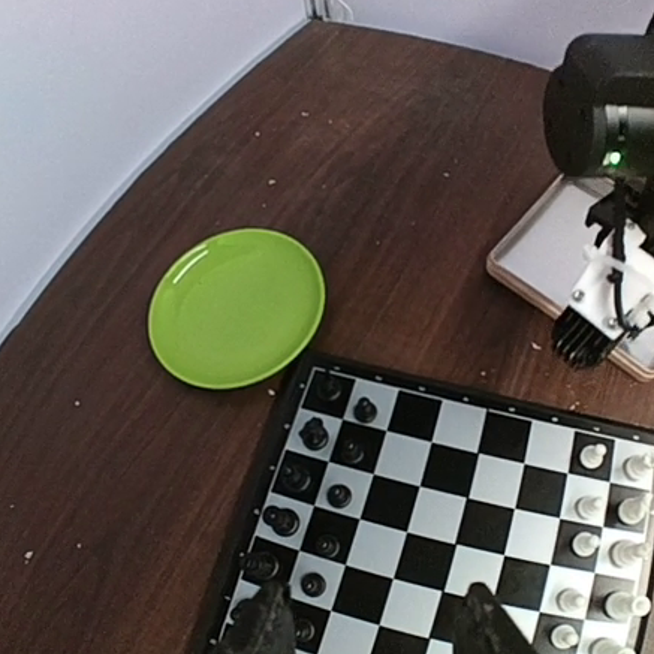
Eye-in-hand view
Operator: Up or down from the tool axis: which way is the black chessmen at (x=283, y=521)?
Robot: Down
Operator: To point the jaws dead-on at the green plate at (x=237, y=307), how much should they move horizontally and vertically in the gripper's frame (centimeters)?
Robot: Left 11.3 cm; down 5.1 cm
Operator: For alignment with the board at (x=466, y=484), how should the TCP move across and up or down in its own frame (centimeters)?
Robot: Right 6.1 cm; down 12.7 cm
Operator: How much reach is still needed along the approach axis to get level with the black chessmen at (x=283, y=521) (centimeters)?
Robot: 17.1 cm
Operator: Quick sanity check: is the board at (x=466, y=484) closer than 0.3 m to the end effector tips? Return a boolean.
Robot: True
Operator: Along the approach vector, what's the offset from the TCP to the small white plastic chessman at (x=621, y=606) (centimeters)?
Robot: 11.1 cm
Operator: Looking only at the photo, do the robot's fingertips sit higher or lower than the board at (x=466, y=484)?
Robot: Lower
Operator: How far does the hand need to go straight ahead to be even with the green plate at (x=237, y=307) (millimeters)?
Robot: 320 mm
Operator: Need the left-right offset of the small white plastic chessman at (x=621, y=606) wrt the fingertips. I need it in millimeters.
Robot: Right 159 mm
